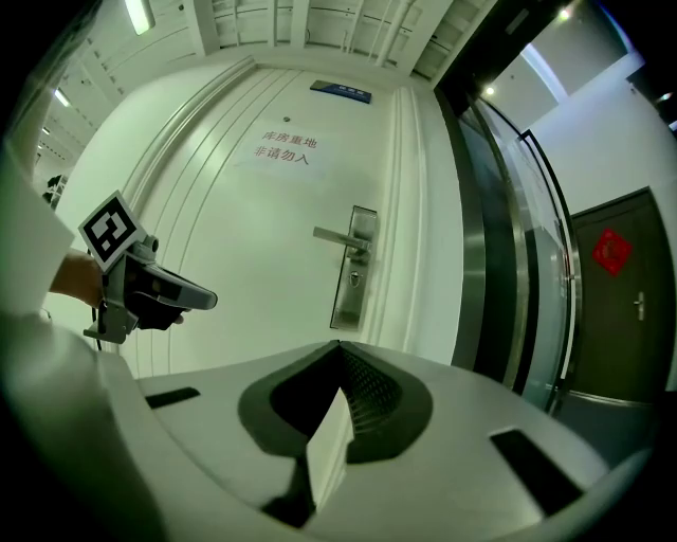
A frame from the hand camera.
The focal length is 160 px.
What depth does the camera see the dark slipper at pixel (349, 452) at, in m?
No dark slipper in this image

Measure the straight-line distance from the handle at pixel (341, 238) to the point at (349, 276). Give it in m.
0.103m

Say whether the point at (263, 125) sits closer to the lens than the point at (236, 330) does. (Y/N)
N

